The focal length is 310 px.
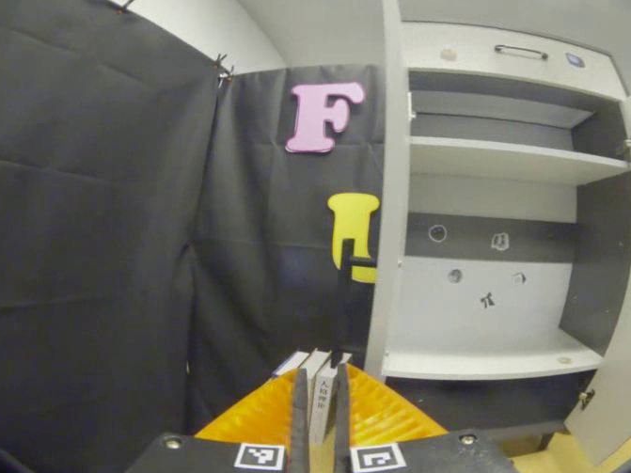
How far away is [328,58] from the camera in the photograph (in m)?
1.09

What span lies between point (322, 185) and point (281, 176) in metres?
0.12

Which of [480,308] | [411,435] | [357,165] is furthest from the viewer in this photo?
[357,165]

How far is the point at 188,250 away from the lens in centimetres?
92.0

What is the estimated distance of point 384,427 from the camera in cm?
7.9

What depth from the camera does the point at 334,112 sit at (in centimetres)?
80.5

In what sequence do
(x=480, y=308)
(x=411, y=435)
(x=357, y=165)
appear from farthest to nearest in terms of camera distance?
(x=357, y=165), (x=480, y=308), (x=411, y=435)

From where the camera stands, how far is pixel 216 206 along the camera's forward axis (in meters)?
0.89

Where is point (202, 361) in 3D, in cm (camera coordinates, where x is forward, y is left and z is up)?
(91.6, 39.3, -50.0)

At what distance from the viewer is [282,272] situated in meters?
0.84

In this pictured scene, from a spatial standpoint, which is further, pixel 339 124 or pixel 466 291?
pixel 339 124

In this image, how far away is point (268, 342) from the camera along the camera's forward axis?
859 millimetres

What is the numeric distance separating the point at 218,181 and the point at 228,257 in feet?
0.88

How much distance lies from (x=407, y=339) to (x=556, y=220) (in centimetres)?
44.4

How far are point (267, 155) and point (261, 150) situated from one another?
27mm

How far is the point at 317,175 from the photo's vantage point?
32.03 inches

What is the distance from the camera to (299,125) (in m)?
0.83

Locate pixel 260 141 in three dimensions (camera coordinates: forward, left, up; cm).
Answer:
(85.9, 16.7, 32.5)

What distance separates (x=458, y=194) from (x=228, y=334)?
80.1 cm

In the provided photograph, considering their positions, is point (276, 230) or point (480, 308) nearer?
point (480, 308)

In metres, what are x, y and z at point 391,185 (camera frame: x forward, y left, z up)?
(0.213, -0.056, 0.042)

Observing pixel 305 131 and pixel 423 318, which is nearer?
pixel 423 318

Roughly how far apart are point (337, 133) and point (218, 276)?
605 millimetres
